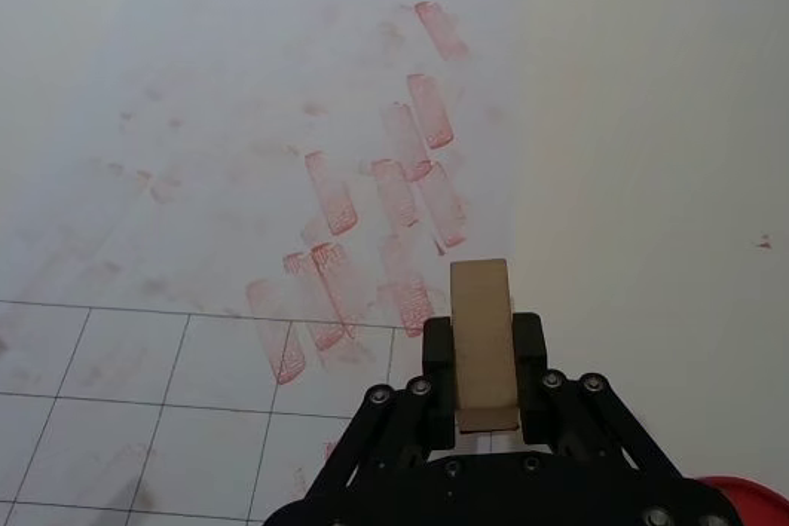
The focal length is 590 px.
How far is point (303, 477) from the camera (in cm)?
19.7
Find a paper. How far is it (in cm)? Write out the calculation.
Location: (284, 146)
Opposite edges: (52, 151), (512, 161)
Apparent size = √((512 - 52)² + (161 - 151)²) = 460 px
Real size ≈ 20.1 cm
Distance from the camera = focal length · real size / apparent size = 590 · 20.1 / 460 = 25.8 cm
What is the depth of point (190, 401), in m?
0.208
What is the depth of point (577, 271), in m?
0.228
